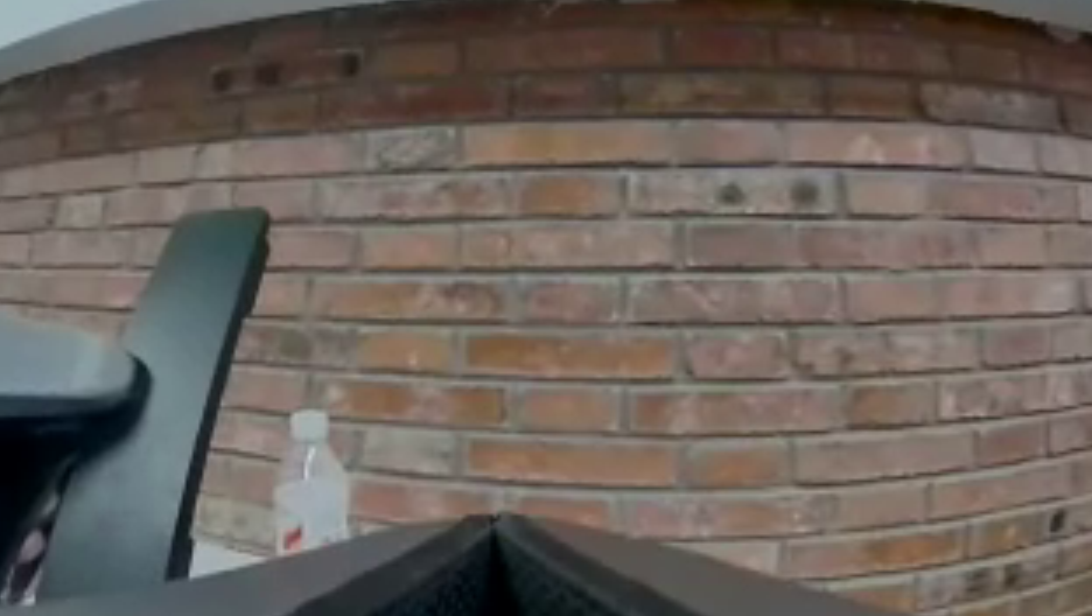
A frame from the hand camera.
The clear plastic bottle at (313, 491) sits 43.3 cm from the camera.
